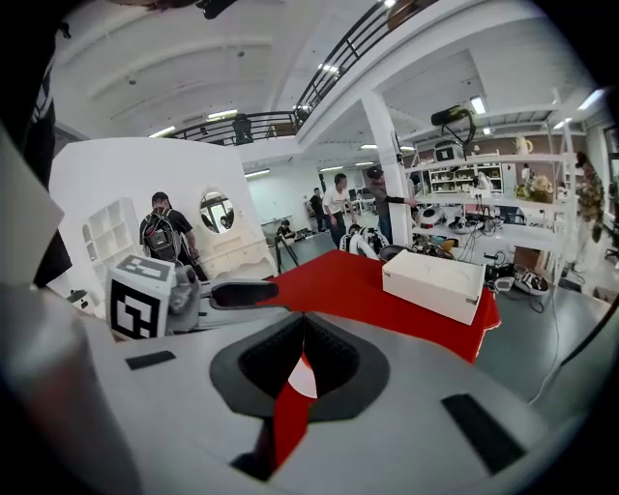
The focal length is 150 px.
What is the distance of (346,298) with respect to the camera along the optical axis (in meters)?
0.426

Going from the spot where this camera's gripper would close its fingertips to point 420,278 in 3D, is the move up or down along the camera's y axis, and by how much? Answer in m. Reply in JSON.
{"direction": "down", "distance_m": 0.030}

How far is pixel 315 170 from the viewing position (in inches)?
196.39

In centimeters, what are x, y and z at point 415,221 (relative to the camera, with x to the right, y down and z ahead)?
(167.6, -33.2, 197.2)

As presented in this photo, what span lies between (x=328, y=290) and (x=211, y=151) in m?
2.272

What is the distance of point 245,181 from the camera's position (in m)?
1.962

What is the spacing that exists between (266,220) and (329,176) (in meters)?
3.176

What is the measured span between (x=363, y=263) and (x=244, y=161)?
141.40 inches

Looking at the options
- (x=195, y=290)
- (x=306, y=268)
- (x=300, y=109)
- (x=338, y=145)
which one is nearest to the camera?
(x=195, y=290)

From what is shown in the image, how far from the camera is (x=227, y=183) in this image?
1788 millimetres

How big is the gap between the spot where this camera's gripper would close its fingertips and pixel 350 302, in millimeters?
349

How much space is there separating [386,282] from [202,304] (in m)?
0.417

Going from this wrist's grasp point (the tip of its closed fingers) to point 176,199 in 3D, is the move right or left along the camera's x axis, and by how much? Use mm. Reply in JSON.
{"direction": "left", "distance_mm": 1575}

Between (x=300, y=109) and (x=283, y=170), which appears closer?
(x=300, y=109)

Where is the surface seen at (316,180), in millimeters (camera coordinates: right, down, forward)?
(323, -2274, 5045)

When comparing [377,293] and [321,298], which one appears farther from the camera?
[321,298]

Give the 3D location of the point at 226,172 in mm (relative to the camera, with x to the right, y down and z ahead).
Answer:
(-1124, -981, 1770)

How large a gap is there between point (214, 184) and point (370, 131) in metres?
4.141

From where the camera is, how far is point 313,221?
5.175 m

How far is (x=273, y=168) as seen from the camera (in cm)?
447.8

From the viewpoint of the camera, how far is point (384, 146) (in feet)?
5.422

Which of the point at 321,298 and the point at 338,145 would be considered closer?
the point at 321,298

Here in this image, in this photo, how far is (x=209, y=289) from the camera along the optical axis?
168mm

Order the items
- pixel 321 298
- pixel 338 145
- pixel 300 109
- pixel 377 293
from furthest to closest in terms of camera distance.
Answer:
pixel 338 145 > pixel 300 109 > pixel 321 298 > pixel 377 293

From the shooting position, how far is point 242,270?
6.043 ft

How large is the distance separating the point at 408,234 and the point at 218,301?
238.4 centimetres

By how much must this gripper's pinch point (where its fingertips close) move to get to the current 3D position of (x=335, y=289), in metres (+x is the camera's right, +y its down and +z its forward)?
(0.100, 0.106, 0.377)
